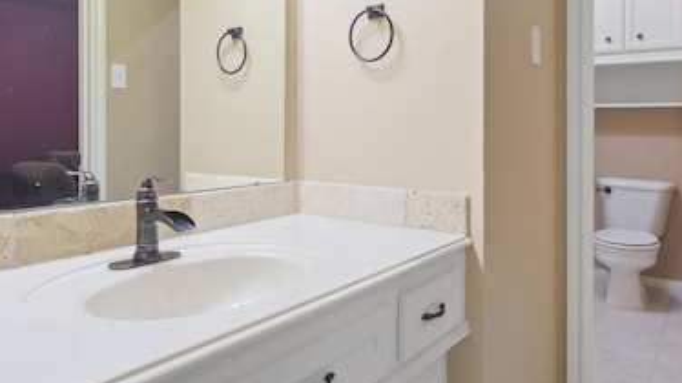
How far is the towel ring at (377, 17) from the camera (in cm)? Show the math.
Opposite edges: (371, 4), (371, 64)
True size ≈ 15.8 cm
Size in pixels = 64 − 4 = 60 px
Focal length ≈ 530 px
Distance from the camera = focal length × true size ÷ size in pixels = 530 × 15.8 ÷ 60 = 139.6 cm
